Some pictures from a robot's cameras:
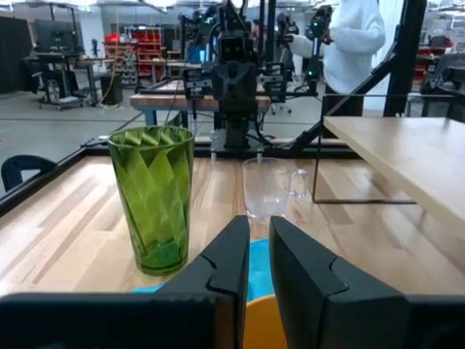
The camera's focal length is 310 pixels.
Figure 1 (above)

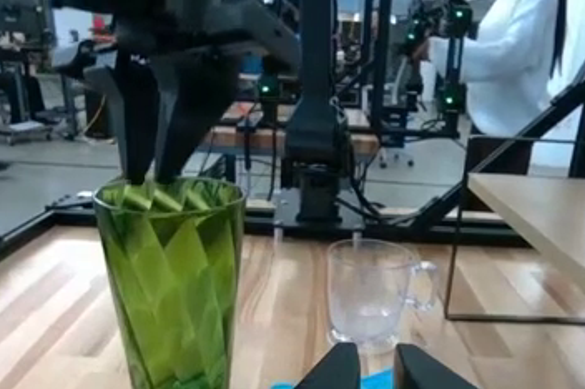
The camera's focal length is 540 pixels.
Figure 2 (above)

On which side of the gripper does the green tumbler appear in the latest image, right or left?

Left

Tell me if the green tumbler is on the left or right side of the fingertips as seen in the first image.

Left

